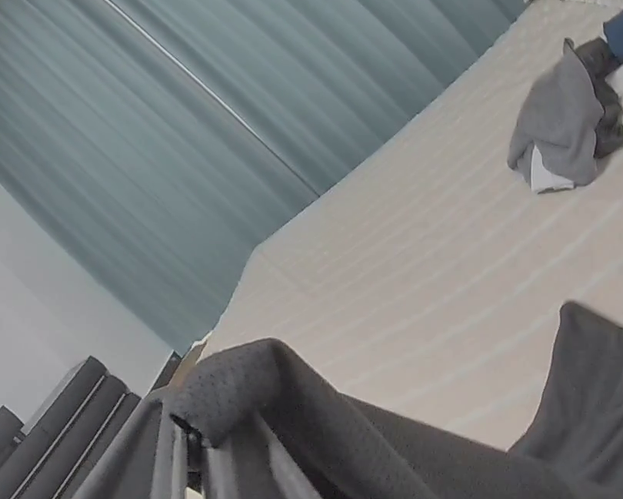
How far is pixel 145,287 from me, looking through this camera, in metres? 2.54
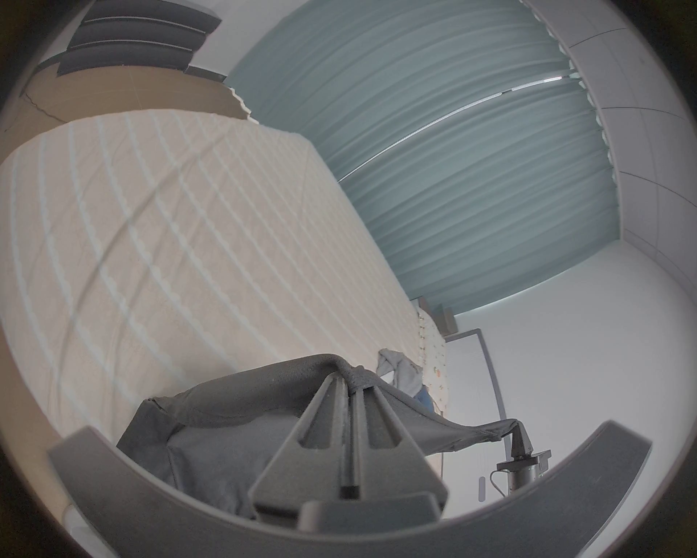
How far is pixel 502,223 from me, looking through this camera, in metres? 1.23
